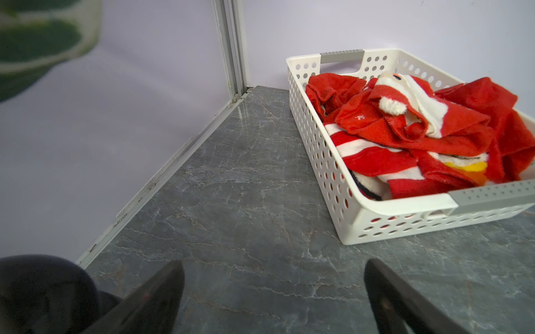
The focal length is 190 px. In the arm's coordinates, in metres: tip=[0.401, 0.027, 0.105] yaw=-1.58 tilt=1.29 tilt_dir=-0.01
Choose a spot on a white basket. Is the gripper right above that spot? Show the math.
White basket: at (366, 220)
Going straight down, the gripper lands at: (272, 314)
Error right in the picture ~ 0.078 m
Error up in the picture ~ 0.045 m
Picture right, in the arm's axes = (cos(yaw), sin(yaw)) = (cos(-1.58), sin(-1.58)) = (-0.009, -1.000)
Picture up, in the arm's axes = (-sin(yaw), cos(yaw)) = (1.000, -0.009)
Move = error right * picture right + error up * picture up = 0.078 * (-0.009, -1.000) + 0.045 * (1.000, -0.009) = (0.044, -0.078) m
Target = tip + move = (0.401, 0.027) + (0.044, -0.078) = (0.445, -0.051) m
Distance to move = sqrt(0.044**2 + (-0.078)**2) = 0.090 m
Lined up (within 0.02 m)? 0.090 >= 0.02, so no
